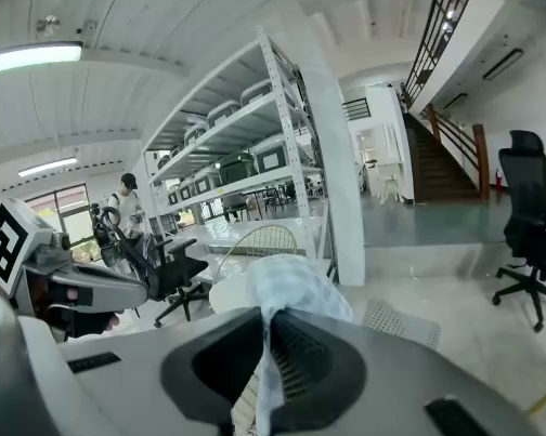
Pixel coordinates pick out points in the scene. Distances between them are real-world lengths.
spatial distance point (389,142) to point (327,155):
2.962 m
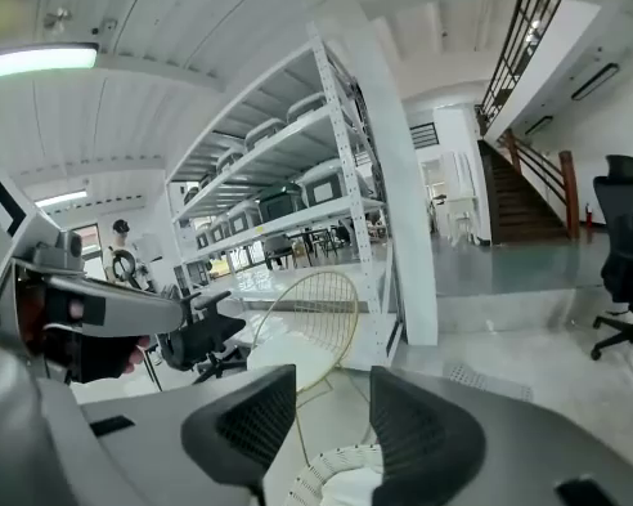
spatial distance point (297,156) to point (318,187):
0.381 m
